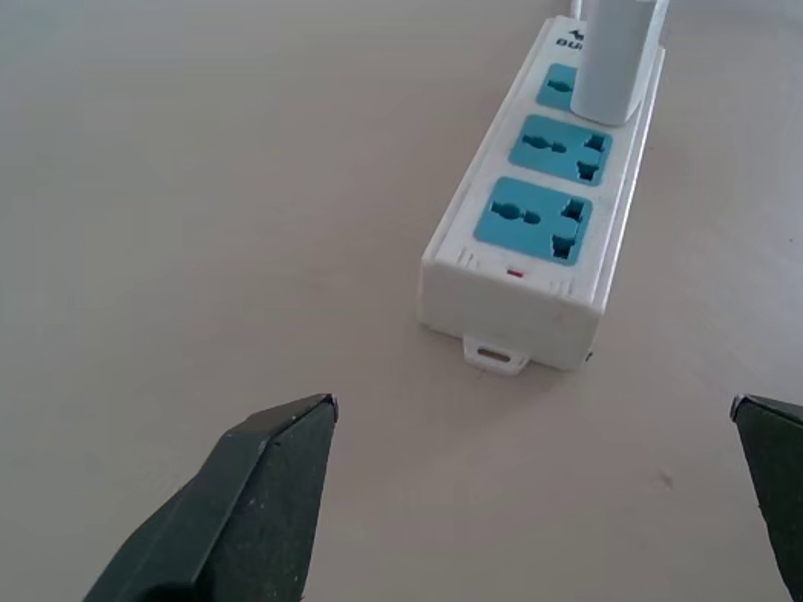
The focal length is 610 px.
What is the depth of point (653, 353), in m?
0.213
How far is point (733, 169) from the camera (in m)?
0.279
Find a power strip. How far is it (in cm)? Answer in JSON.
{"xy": [518, 261], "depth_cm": 18.1}
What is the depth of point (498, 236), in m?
0.186
